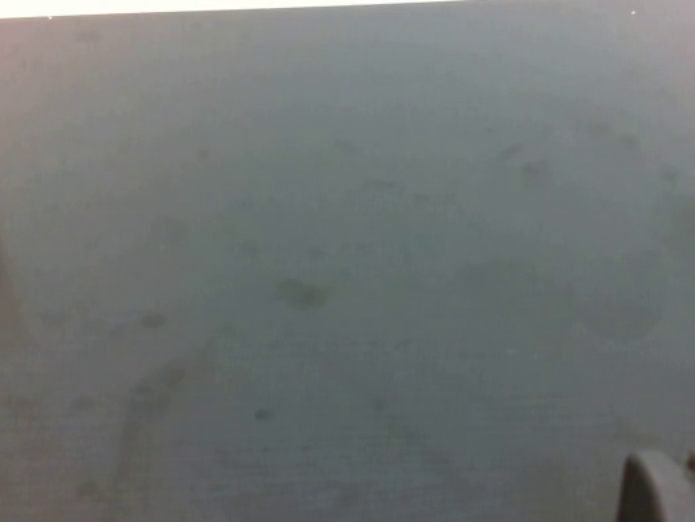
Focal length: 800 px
estimated 3D distance, point (604, 76) to point (667, 278): 7.3 in.
estimated 3D distance, point (117, 456) to point (517, 367): 6.0 in.
estimated 3D distance, point (106, 373) to point (198, 282): 2.3 in.
further back: point (117, 456) or point (667, 278): Point (667, 278).
camera range to point (604, 76): 19.6 in.
point (106, 373) depth from viewpoint: 11.9 in.
point (198, 282) camera distance: 13.5 in.
